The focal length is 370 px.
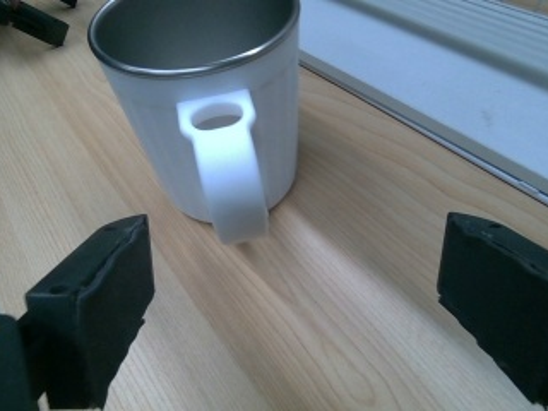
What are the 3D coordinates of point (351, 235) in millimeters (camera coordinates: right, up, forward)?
(42, -16, 202)

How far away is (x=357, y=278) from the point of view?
7.37 inches

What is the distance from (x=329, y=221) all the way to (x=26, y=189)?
196 mm

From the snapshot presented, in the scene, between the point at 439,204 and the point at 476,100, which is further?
the point at 476,100

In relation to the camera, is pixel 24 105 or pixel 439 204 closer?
pixel 439 204

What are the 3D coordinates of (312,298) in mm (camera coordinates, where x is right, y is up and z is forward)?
(19, -46, 182)

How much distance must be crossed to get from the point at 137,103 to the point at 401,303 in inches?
5.77

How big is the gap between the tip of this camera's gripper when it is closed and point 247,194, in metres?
0.024

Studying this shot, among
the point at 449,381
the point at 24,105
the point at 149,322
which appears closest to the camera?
the point at 449,381

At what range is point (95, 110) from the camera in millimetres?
282

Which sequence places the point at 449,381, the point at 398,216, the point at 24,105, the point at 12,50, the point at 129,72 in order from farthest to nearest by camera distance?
1. the point at 12,50
2. the point at 24,105
3. the point at 398,216
4. the point at 449,381
5. the point at 129,72

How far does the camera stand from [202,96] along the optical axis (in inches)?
5.30

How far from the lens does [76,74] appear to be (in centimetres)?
31.4

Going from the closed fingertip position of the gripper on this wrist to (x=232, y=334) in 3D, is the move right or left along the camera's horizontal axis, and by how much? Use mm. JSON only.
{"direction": "left", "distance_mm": 25}

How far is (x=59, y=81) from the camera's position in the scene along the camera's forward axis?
12.18 inches

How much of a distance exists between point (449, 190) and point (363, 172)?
0.161ft

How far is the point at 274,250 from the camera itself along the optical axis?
0.653ft

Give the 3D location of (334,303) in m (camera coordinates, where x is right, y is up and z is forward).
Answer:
(0.029, -0.047, 0.180)

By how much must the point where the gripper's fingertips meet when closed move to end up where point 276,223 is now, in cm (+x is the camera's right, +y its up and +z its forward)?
(-0.4, -0.4, 9.7)

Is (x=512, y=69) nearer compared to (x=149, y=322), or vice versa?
(x=149, y=322)

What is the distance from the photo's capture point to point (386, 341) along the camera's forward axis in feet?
0.553

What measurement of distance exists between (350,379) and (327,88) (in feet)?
0.658

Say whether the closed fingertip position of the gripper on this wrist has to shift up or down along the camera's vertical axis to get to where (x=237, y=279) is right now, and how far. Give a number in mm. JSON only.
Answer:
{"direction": "down", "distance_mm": 32}

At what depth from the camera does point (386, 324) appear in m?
0.173

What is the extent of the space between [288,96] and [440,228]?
110 millimetres

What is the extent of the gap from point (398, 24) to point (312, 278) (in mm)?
226

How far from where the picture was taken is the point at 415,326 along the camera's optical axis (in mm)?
172
